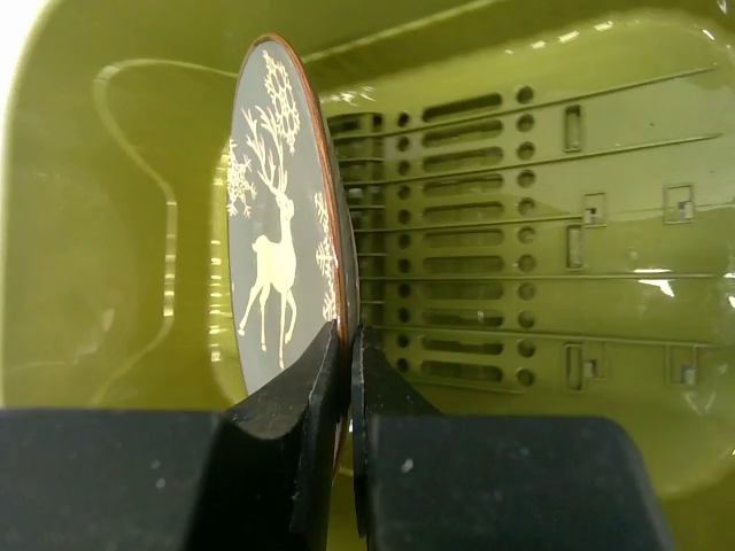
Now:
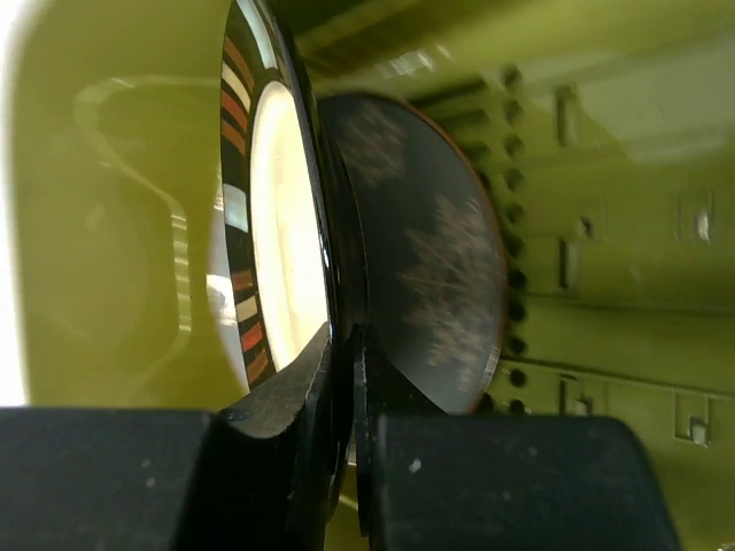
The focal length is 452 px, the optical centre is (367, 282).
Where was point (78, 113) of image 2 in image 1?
[95, 86]
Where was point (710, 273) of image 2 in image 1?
[692, 247]
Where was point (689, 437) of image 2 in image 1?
[681, 381]
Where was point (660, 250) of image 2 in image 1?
[653, 231]
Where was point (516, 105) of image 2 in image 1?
[529, 117]
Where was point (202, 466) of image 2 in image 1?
on the gripper
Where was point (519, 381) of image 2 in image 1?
[528, 351]
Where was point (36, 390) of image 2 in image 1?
[9, 373]
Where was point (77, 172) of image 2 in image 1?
[81, 146]
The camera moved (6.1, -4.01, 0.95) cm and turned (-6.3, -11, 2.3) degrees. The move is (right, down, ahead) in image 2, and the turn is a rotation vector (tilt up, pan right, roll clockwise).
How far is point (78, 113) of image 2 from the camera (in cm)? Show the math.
Same point in image 1: (95, 86)
Lens distortion: small
Corrected for the turn = (95, 86) rotated by (6.3, 11, -2.3) degrees = (184, 55)
Shift in x = 184 - 78 = 106 px
Pixels from centre = 184 - 367 = -183 px
Depth = (focal length * move right - pixels from centre * move ahead) / shift = (452 * 6.1 - (-183) * 0.95) / 106 = (2757.2 - (-173.85)) / 106 = 2931.05 / 106 = 27.7 cm
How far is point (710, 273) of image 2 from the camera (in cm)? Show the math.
Same point in image 1: (692, 247)
Lens distortion: small
Corrected for the turn = (692, 247) rotated by (6.3, 11, -2.3) degrees = (852, 167)
Shift in x = 852 - 710 = 142 px
Pixels from centre = 852 - 367 = 485 px
Depth = (focal length * move right - pixels from centre * move ahead) / shift = (452 * 6.1 - 485 * 0.95) / 142 = (2757.2 - 460.75) / 142 = 2296.45 / 142 = 16.2 cm
